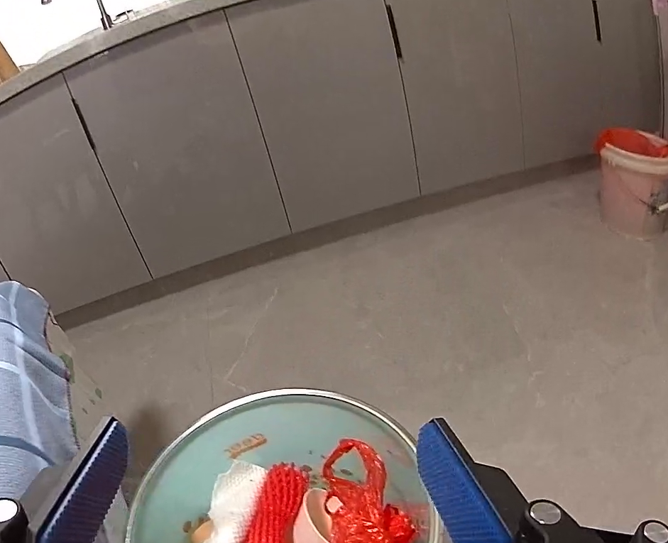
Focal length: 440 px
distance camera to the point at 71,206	101.7 cm.
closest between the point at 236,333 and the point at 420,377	The point at 420,377.
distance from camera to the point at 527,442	66.7 cm.
